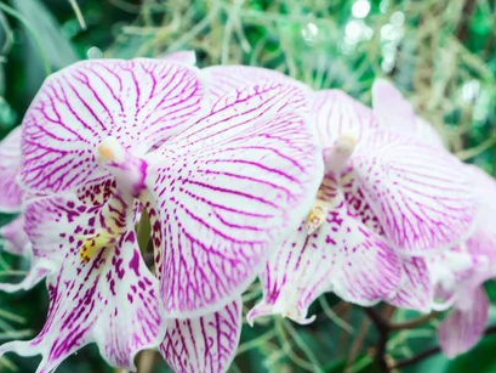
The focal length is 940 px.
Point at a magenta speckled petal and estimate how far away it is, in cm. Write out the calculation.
Location: (232, 195)
Opposite edges: (171, 314), (288, 88)
Size in the image = √((288 − 171)² + (314 − 88)²) = 254 px
Real size ≈ 6.6 cm
Distance from the camera = focal length × real size / size in the image = 940 × 6.6 / 254 = 24.4 cm
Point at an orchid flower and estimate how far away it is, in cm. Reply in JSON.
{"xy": [182, 196], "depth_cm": 24.9}
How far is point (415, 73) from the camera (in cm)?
48.0
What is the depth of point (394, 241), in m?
0.287
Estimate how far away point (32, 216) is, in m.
0.266
